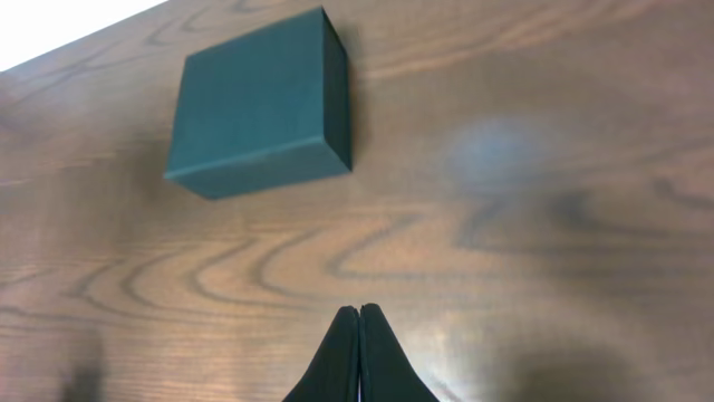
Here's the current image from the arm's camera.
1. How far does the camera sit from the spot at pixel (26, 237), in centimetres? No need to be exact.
61 centimetres.
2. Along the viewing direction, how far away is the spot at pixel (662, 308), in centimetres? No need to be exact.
28 centimetres.
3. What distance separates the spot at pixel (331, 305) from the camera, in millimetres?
374 millimetres.
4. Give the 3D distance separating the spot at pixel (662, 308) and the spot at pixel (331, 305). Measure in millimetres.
280 millimetres.
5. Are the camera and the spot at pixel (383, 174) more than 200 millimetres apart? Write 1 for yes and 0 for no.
1
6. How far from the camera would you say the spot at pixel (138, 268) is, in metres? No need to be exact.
0.49 metres.
